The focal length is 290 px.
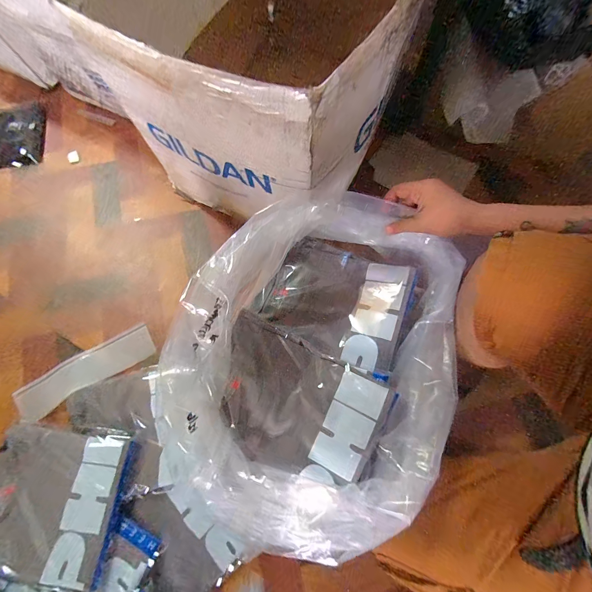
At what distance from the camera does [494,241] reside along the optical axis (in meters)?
0.294

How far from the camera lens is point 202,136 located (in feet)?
1.552

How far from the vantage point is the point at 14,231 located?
2.441 feet

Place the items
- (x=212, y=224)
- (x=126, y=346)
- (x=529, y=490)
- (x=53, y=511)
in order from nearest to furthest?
(x=529, y=490) → (x=53, y=511) → (x=126, y=346) → (x=212, y=224)

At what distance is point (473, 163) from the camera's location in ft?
2.696

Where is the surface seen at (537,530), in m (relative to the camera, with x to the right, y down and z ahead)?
(0.292, 0.284, 0.357)

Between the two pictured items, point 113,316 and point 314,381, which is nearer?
point 314,381

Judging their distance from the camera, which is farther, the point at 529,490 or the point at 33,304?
the point at 33,304

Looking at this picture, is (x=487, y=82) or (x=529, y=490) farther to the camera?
(x=487, y=82)

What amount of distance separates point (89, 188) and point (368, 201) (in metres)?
0.739

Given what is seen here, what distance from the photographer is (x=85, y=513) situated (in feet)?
1.679

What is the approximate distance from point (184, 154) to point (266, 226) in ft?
0.864

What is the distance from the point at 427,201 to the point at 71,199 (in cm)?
85.5

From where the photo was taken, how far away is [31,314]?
690mm

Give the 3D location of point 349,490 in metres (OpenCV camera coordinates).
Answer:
(0.075, 0.270, 0.410)

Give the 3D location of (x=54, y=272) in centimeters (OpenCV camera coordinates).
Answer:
(-59.6, -5.9, 72.7)

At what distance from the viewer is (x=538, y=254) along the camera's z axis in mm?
287

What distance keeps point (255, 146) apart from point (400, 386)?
438 mm

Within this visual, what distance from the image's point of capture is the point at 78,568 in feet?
1.583

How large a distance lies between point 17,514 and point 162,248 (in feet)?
1.876

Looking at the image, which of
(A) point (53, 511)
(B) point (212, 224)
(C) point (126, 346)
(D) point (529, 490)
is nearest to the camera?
(D) point (529, 490)

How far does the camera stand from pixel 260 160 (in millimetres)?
465

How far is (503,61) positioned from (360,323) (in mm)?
648
